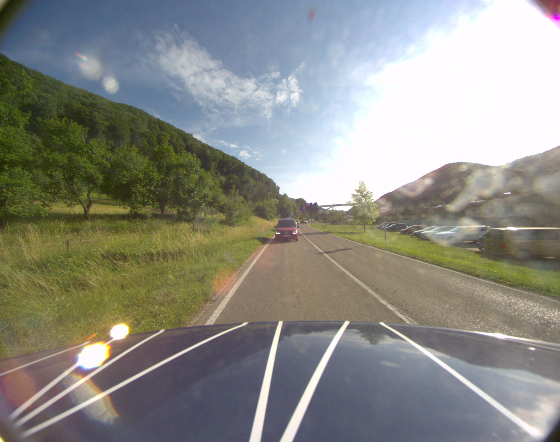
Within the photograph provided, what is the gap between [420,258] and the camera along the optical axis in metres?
8.33

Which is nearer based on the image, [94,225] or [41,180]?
[41,180]

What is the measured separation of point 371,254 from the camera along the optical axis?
9496mm

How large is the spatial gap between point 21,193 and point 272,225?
1319 inches

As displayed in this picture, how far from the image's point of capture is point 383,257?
8.53 meters

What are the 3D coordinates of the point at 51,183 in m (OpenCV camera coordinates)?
(-28.52, -4.96, 24.45)

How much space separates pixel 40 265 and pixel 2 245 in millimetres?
3851

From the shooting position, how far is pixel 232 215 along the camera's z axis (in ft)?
81.2

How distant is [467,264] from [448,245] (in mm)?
13812

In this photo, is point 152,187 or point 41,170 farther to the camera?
point 152,187

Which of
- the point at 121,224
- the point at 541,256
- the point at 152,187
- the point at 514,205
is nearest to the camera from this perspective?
the point at 541,256

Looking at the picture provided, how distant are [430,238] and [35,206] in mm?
33165

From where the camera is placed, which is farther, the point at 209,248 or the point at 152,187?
the point at 152,187

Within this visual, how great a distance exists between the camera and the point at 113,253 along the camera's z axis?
744 centimetres

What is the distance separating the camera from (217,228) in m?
19.9

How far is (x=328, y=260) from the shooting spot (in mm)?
8200

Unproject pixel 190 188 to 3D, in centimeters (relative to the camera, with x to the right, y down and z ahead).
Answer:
(-740, -283, 1602)

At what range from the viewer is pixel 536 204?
2393 centimetres

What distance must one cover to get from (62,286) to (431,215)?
7092 centimetres

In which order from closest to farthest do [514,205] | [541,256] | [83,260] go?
[83,260]
[541,256]
[514,205]

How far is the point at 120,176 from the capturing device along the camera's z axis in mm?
15625

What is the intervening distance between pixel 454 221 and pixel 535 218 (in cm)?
2294

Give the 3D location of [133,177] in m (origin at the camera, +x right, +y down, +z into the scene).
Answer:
(-11.57, -3.58, 15.39)
